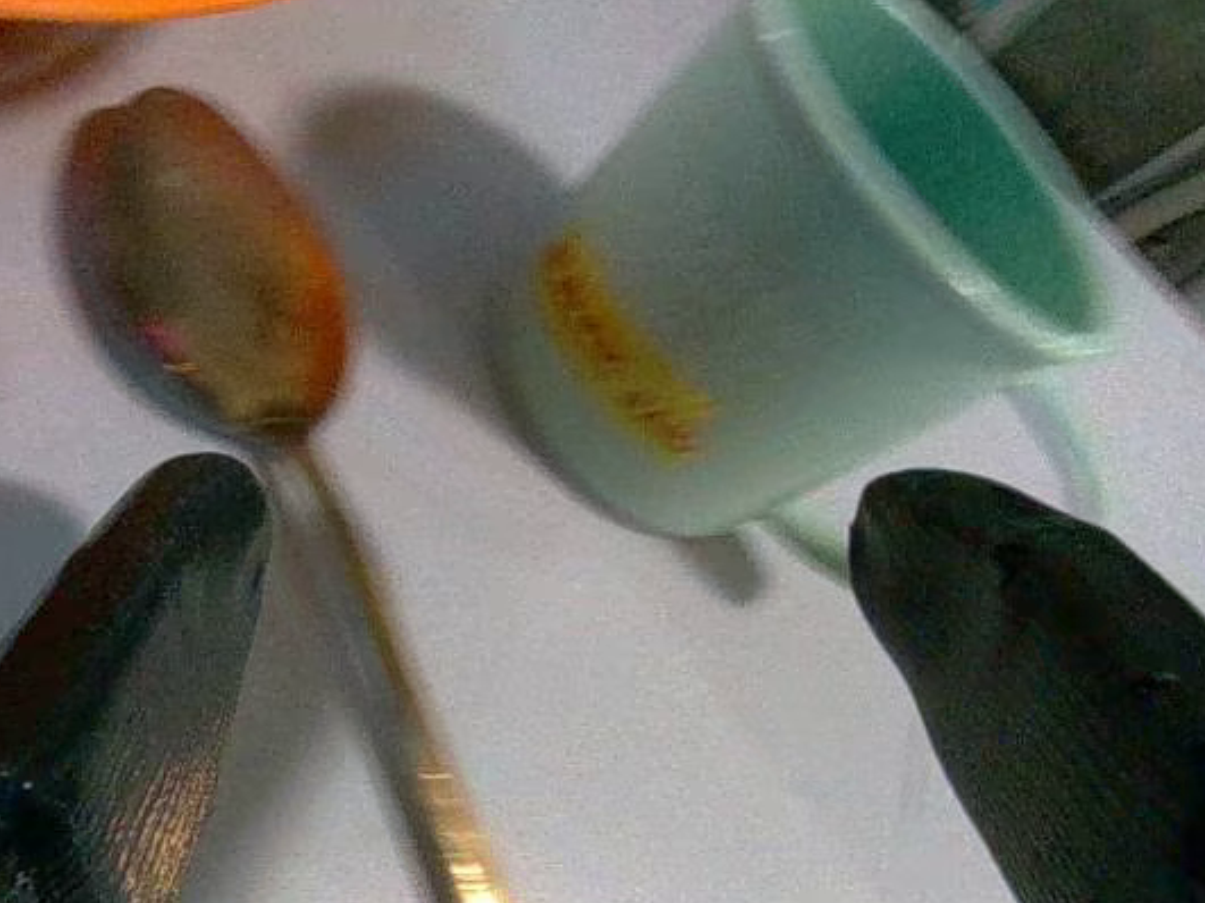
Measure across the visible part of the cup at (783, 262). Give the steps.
True size ≈ 6.6 cm
Opposite edges: (686, 67), (879, 455)
Size in pixels = √((879 - 686)² + (455 - 67)²) = 433 px
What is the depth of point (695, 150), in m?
0.13
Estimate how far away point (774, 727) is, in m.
0.15
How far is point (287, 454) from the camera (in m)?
0.13
